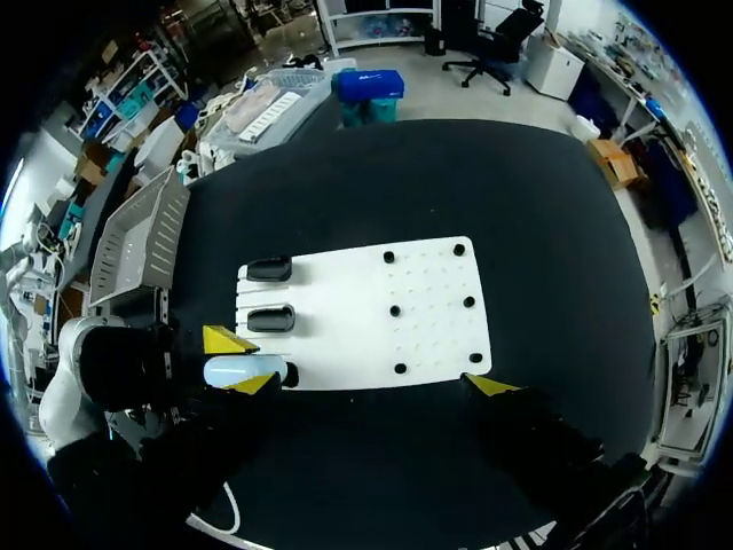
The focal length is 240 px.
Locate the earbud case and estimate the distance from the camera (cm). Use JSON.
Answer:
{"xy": [244, 370], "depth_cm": 11.9}

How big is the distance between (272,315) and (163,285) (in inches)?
9.75

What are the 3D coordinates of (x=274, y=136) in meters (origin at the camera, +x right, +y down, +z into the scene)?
(-0.247, -0.384, 0.492)

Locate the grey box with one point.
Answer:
[143,236]

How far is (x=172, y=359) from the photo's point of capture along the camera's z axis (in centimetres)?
13.9

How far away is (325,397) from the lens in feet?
0.813

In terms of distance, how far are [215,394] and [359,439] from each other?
217 mm

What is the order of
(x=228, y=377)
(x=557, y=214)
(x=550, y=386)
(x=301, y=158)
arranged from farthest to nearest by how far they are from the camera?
(x=301, y=158), (x=557, y=214), (x=550, y=386), (x=228, y=377)

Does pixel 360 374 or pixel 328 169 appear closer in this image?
pixel 360 374

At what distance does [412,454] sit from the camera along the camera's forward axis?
221 millimetres

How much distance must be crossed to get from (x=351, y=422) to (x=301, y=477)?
11.0 centimetres

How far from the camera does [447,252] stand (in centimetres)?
26.4

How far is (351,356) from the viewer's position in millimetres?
248

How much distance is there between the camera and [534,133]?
0.313 m

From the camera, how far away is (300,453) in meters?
0.233

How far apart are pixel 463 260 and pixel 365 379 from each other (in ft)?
0.556

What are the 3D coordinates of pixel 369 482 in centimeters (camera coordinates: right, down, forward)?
(-0.2, 23.0, 21.6)

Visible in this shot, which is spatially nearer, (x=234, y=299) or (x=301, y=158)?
(x=234, y=299)

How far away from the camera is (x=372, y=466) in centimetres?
22.1
